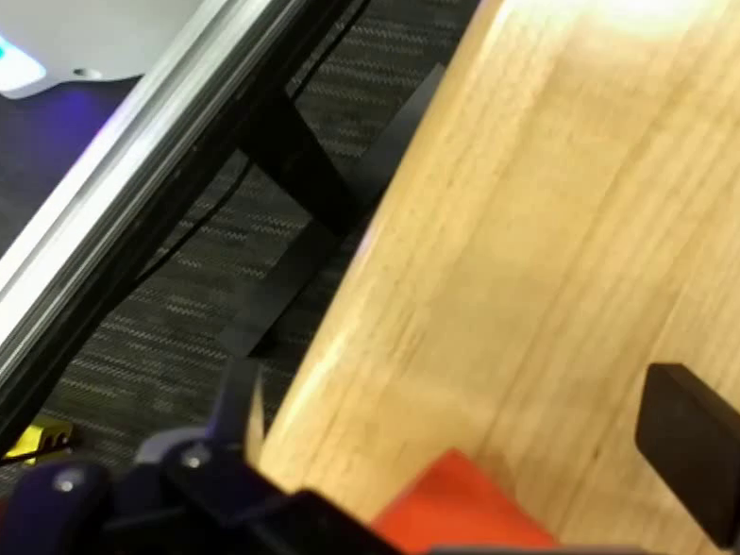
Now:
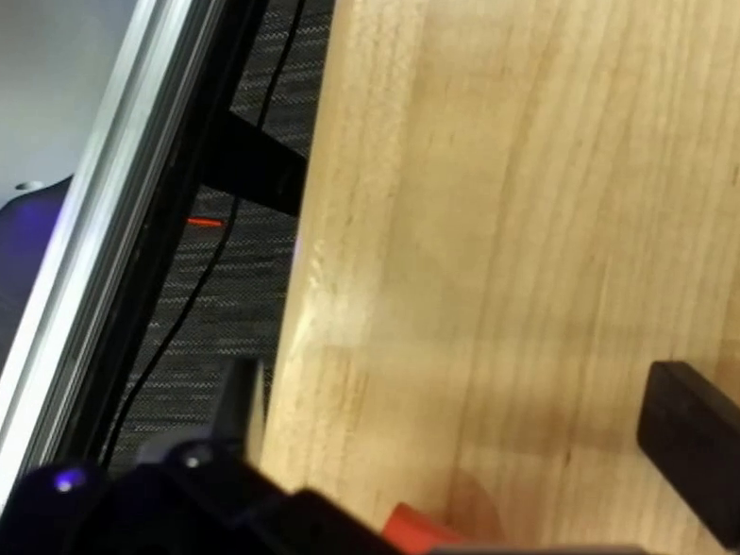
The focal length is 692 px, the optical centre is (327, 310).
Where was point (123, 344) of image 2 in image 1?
[133, 256]
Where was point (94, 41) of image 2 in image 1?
out of view
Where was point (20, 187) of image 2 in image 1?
[78, 72]
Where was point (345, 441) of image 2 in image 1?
[387, 389]
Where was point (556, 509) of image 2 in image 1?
[571, 502]
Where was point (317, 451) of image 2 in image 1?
[356, 392]
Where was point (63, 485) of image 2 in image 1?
on the gripper
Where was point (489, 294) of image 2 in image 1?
[565, 288]
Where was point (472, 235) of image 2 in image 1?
[564, 230]
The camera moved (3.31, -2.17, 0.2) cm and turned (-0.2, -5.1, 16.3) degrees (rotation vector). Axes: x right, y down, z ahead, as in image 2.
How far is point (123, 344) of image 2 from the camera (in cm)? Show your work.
In image 1: (133, 256)
Lens distortion: small
Without the rotation = (133, 256) rotated by (0.2, 5.1, -16.3) degrees = (190, 302)
Parallax in x = 190 − 123 = 67 px
Pixels from centre = 190 − 327 = -137 px
Depth = (focal length × move right − pixels from centre × move ahead) / parallax = (692 × 3.31 − (-137) × 0.2) / 67 = (2290.52 − (-27.4)) / 67 = 2317.92 / 67 = 34.6 cm
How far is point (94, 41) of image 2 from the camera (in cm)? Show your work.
In image 1: out of view, so can't triangulate
Estimated depth ≈ 30.3 cm
